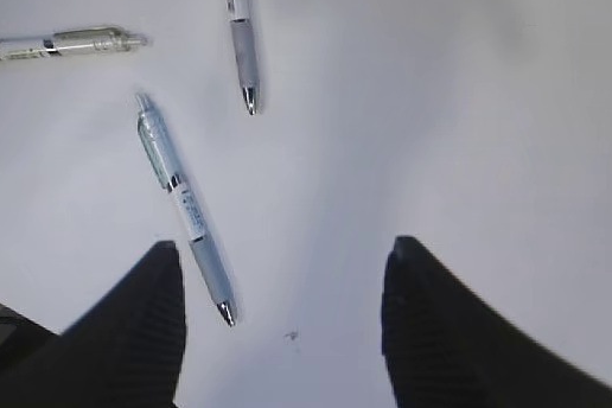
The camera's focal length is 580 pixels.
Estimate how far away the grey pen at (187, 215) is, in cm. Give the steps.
Real span: about 14.9 cm
Edge pixels: (137, 95), (233, 324)
Span in pixels = sqrt((233 - 137)^2 + (324 - 95)^2) = 248 px
Distance = focal length * real span / span in pixels = 580 * 14.9 / 248 = 34.8 cm
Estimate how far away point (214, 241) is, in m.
0.353
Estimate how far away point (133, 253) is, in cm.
36.4
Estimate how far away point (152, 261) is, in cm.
10.6
